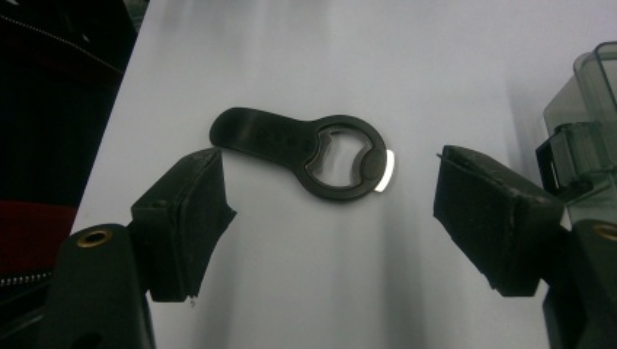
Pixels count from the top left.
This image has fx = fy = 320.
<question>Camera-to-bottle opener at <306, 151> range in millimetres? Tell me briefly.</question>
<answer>Approximately 157 millimetres.</answer>
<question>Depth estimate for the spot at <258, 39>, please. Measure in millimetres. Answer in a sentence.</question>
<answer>The spot at <258, 39> sits about 207 millimetres away.</answer>
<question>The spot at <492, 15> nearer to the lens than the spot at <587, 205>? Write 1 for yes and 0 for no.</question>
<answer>0</answer>
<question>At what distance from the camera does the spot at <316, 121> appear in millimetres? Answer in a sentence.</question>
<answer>The camera is 163 millimetres from the spot at <316, 121>.</answer>
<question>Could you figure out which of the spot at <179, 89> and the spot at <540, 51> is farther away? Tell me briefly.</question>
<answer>The spot at <179, 89>, by depth.</answer>
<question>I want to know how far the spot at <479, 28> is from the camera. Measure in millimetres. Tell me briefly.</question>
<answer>Around 180 millimetres.</answer>
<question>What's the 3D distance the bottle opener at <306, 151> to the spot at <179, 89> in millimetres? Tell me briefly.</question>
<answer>Looks like 101 millimetres.</answer>
